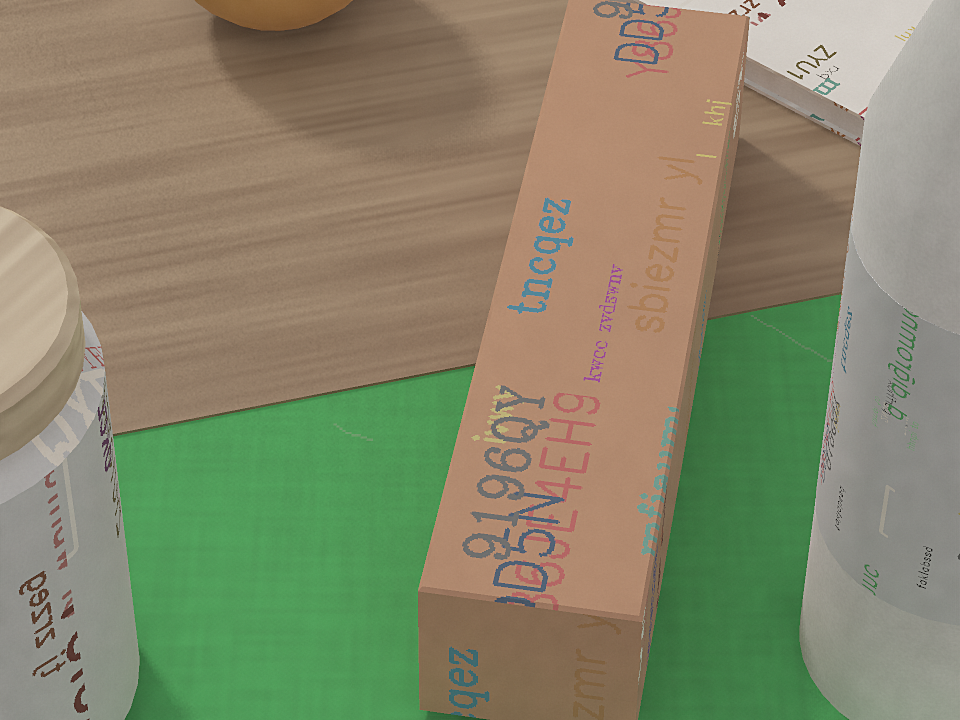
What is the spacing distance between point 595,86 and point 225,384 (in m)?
0.11

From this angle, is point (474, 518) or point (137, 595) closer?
point (474, 518)

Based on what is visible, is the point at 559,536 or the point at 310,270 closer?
the point at 559,536

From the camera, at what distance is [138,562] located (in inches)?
24.21

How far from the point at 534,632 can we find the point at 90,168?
21.0 centimetres

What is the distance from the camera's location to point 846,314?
20.83 inches

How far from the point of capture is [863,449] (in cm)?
53.7

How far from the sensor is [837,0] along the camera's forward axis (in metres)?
0.74

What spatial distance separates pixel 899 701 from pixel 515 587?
8.2 centimetres

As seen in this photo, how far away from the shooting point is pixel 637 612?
0.55m

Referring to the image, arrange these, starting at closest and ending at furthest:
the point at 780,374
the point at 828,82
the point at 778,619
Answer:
the point at 778,619
the point at 780,374
the point at 828,82

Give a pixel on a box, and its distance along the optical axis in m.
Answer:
(586,375), 0.601 m

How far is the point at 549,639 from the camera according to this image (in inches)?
22.11

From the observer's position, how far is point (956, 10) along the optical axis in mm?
479

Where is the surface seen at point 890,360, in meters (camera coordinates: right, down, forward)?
(0.075, 0.000, 0.516)

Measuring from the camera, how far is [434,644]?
1.866 feet

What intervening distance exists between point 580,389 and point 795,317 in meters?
0.09

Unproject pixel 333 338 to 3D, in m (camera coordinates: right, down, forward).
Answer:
(-0.034, -0.005, 0.665)
